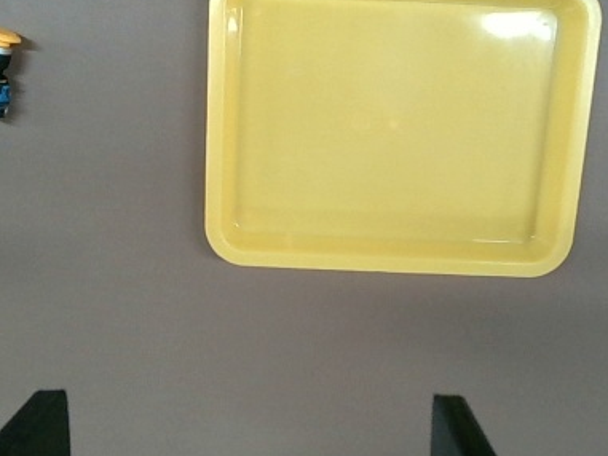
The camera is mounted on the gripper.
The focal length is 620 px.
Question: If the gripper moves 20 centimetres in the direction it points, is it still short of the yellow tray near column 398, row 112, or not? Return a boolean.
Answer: True

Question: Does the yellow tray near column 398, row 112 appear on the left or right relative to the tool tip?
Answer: Right, I think.

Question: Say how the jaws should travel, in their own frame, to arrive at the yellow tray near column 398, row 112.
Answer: Shift 10.6 centimetres right, 7.7 centimetres up and 40.9 centimetres forward.

